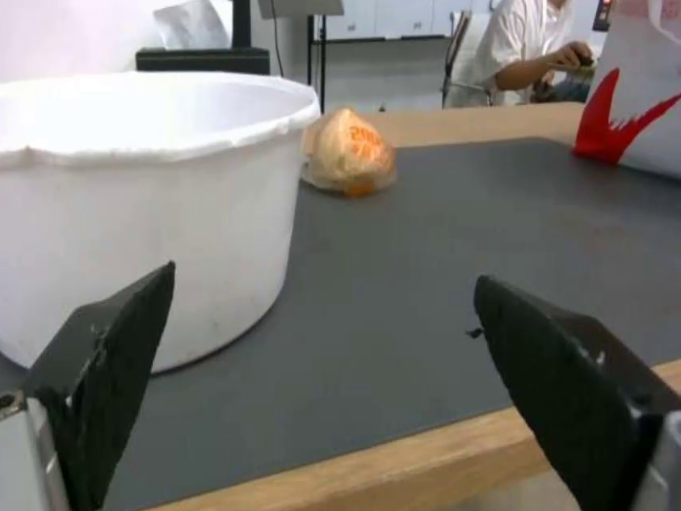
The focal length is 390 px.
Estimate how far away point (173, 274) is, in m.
0.13
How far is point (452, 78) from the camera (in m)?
2.35
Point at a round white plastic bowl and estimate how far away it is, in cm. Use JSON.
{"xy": [60, 187], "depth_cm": 14.1}
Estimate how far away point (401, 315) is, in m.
0.24
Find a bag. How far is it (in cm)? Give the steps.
Location: (351, 162)
Edge pixels: (313, 142), (395, 167)
Size in the image = sqrt((395 - 313)**2 + (167 - 142)**2) = 86 px
Real size ~ 8.4 cm
Distance from the camera = focal length * real size / size in the image = 390 * 8.4 / 86 = 38.1 cm
